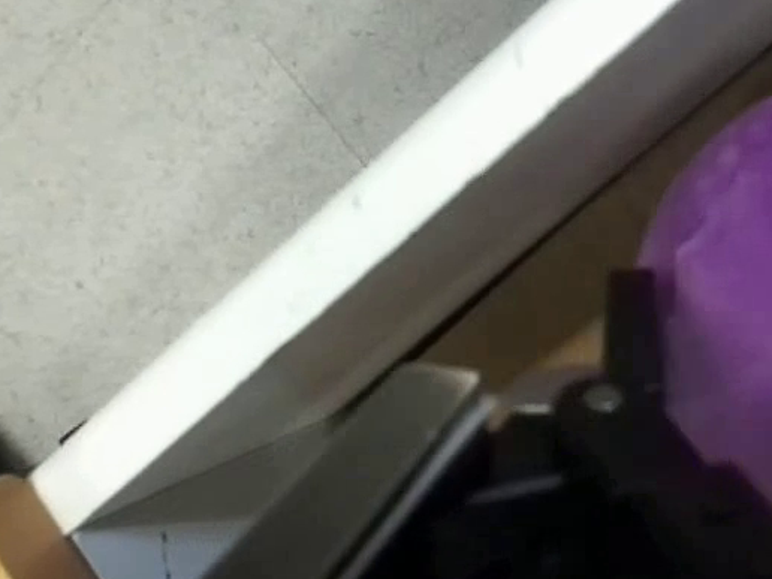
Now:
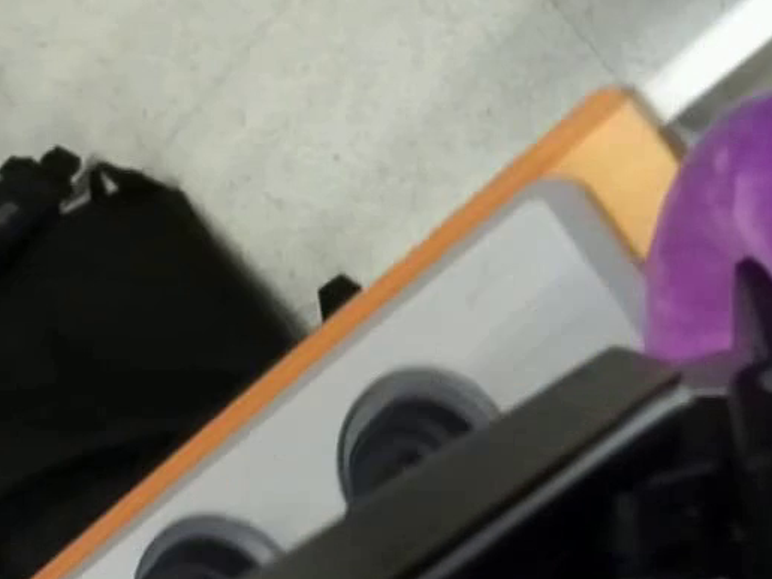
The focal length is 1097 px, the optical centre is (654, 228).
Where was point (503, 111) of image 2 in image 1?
[266, 231]
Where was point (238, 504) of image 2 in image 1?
out of view
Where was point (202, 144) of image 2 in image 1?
out of view
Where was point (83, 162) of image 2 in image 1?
out of view
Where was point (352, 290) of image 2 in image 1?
hidden
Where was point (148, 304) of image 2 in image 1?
out of view
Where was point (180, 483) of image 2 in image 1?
out of view
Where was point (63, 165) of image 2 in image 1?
out of view
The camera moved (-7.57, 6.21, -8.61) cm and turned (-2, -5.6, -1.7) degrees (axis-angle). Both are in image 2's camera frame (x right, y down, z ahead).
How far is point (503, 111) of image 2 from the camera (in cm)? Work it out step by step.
In image 1: (266, 231)
Lens distortion: small
Without the rotation = (266, 231) rotated by (2, 5.6, 1.7) degrees = (383, 184)
Shift in x = 383 - 503 = -120 px
Pixels from centre = 383 - 654 = -271 px
Depth = (focal length × move right - pixels from centre × move ahead) / shift = (1097 × (-7.57) - (-271) × (-8.61)) / (-120) = (-8304.29 - 2333.31) / (-120) = -10637.6 / (-120) = 88.6 cm
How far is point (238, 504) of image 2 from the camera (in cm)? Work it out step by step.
In image 1: out of view, so can't triangulate
Estimated depth ≈ 28.0 cm
